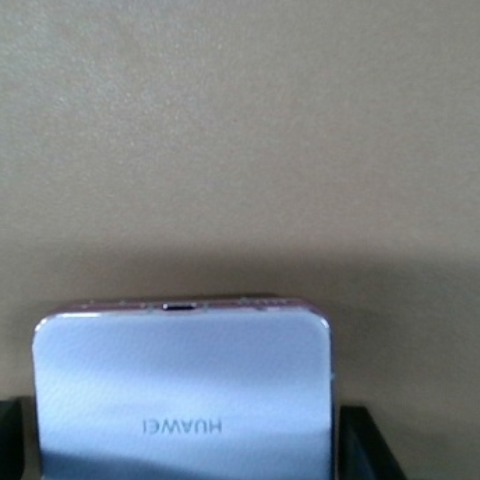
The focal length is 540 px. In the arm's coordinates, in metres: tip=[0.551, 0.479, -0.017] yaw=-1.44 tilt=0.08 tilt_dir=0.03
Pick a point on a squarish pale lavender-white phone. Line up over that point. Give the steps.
Squarish pale lavender-white phone: pixel (186, 430)
Going straight down, the gripper lands at: (185, 417)
Error right in the image ~ 0.003 m
Error up in the image ~ 0.012 m, after correcting for the viewing angle (in raw pixels, the point is below the landing spot)
Image right, in the arm's axes = (cos(yaw), sin(yaw)) = (cos(-1.44), sin(-1.44)) = (0.130, -0.991)
Image up, in the arm's axes = (-sin(yaw), cos(yaw)) = (0.991, 0.130)
Move = error right * image right + error up * image up = 0.003 * (0.130, -0.991) + 0.012 * (0.991, 0.130) = (0.012, -0.001) m
Target = tip + move = (0.551, 0.479) + (0.012, -0.001) = (0.563, 0.478) m
Distance to move = sqrt(0.012**2 + (-0.001)**2) = 0.012 m
Lined up before the move (within 0.02 m)? 0.012 < 0.02, so yes
